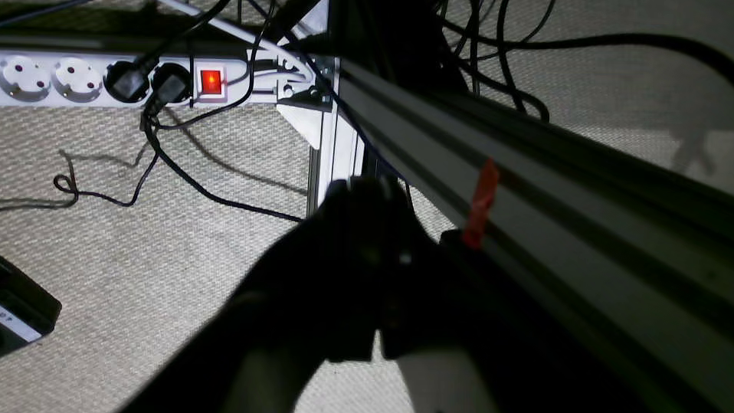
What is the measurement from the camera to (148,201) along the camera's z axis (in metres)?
0.518

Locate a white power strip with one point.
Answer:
(81, 80)

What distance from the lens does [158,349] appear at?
0.621 metres

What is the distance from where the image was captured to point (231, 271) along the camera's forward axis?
1.947 feet

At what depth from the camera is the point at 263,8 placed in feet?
1.334

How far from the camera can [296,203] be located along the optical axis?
22.57 inches

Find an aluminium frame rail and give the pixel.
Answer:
[549,192]
